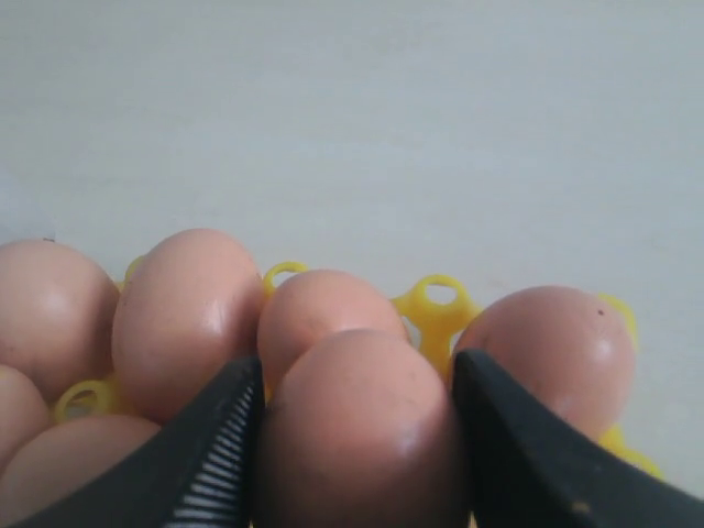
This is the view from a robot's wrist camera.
> Does the gripper move away from the bright yellow lattice tray @ (438, 321) when it travels right? Write 1 for yes and 0 for no.
0
> In the wrist camera image, does the smaller-looking egg @ (319, 303) need to be moved right or left to be at the bright yellow lattice tray @ (438, 321)?
right
> Does the smaller-looking egg @ (319, 303) lie closer to the camera than the brown egg @ (360, 448), or farther from it?
farther
> Thinking about the bright yellow lattice tray @ (438, 321), would the brown egg @ (360, 448) need to go farther away from the camera or closer to the camera to end up in the same spot?
farther
